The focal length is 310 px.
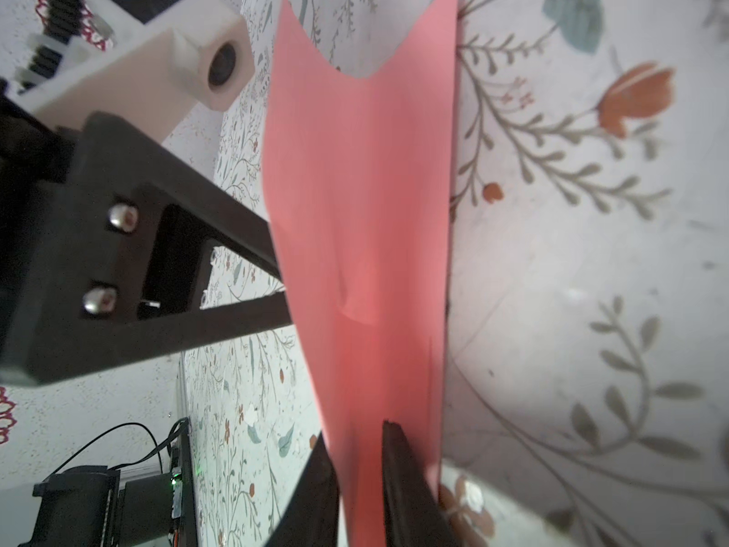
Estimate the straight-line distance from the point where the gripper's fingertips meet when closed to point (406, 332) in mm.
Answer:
34

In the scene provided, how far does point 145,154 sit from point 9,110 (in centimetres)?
2.9

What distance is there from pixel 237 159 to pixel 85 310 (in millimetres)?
332

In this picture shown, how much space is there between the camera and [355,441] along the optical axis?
92mm

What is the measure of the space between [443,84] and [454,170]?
0.027 m

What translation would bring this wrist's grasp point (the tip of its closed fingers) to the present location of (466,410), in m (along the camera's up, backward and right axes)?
(0.015, 0.015, 0.028)

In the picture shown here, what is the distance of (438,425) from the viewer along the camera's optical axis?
0.087m

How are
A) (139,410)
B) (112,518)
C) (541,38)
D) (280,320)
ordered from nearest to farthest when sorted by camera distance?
(541,38) → (280,320) → (112,518) → (139,410)

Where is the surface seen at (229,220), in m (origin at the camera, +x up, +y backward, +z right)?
(0.015, -0.093, -0.041)

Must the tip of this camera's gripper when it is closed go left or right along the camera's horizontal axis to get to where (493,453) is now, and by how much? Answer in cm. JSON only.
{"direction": "right", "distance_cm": 3.2}

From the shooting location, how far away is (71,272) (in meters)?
0.072

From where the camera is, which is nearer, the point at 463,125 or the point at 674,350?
the point at 674,350

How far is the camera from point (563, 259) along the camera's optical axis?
0.065 metres

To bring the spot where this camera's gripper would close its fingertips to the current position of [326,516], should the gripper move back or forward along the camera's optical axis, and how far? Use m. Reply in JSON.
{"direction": "back", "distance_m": 0.029}

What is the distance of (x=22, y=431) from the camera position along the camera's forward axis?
53.7 cm

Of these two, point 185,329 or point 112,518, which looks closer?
point 185,329

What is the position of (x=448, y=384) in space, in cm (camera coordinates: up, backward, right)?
(-2.9, -8.6, 2.3)

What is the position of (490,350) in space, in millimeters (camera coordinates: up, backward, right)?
(-18, -76, 31)

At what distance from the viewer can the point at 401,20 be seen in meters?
0.120

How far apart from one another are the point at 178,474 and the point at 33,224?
424mm

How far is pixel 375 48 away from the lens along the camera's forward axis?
0.134 metres

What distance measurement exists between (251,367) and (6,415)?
2.020ft

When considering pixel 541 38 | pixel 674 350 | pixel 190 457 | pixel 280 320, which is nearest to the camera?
pixel 674 350

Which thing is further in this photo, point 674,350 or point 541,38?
point 541,38

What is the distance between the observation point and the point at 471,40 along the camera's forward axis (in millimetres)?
90

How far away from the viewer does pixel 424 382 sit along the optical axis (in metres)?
0.089
